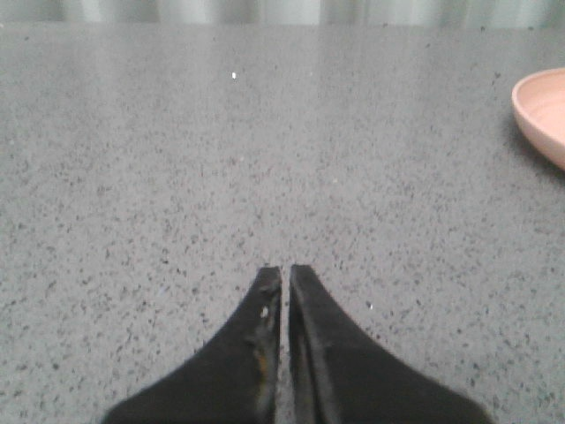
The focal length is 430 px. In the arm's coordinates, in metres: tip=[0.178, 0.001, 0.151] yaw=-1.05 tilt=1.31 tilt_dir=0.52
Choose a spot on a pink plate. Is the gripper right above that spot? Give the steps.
Pink plate: pixel (538, 94)
Spot straight below the gripper: (273, 409)
Error right in the image ≈ 0.196 m
Error up in the image ≈ 0.239 m
Image right, in the arm's axes = (cos(yaw), sin(yaw)) = (cos(-1.05), sin(-1.05)) = (0.498, -0.867)
Image up, in the arm's axes = (-sin(yaw), cos(yaw)) = (0.867, 0.498)
Move = error right * image right + error up * image up = 0.196 * (0.498, -0.867) + 0.239 * (0.867, 0.498) = (0.305, -0.051) m
New position = tip + move = (0.178, 0.001) + (0.305, -0.051) = (0.483, -0.050) m
Length of the move = sqrt(0.305^2 + (-0.051)^2) = 0.309 m
Lined up (within 0.02 m)? 0.309 >= 0.02, so no
